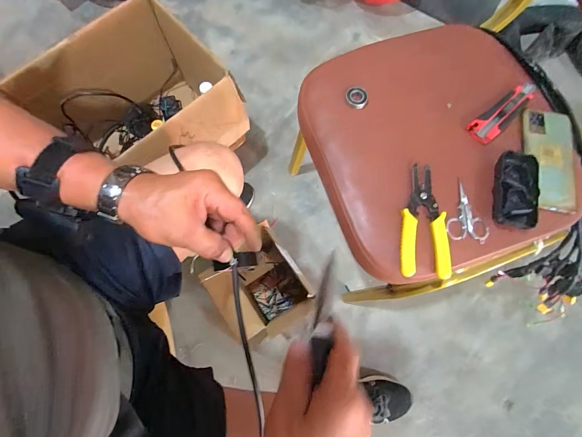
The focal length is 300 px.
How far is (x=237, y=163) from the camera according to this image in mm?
442

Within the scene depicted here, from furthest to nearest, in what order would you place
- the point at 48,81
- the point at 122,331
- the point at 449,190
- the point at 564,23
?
the point at 564,23, the point at 48,81, the point at 449,190, the point at 122,331

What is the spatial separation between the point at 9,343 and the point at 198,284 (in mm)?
552

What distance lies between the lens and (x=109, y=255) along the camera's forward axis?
407mm

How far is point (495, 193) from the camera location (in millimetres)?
430

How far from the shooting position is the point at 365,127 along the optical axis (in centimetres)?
45.8

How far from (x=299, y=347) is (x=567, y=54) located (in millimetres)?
1340

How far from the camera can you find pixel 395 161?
1.461 feet

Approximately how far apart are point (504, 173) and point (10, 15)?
1.573 m

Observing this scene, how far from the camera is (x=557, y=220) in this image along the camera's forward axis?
16.91 inches

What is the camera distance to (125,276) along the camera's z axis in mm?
422

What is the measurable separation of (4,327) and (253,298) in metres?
0.603

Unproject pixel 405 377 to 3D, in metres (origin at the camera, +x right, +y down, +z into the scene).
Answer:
(0.285, 0.394, 0.753)

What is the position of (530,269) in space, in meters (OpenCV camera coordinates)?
(0.435, 0.093, 0.551)

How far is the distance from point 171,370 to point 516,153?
59.4 centimetres

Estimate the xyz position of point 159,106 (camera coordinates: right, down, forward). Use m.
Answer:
(-0.401, -0.341, 0.926)

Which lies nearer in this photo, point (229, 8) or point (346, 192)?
point (346, 192)

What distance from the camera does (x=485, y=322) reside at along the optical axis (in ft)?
2.645

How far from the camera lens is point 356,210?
432 millimetres

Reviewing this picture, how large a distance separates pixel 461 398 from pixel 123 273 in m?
0.822

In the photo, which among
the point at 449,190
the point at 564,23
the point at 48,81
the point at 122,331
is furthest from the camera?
the point at 564,23

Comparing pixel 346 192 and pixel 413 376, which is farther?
pixel 413 376

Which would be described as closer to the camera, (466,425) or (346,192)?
(346,192)
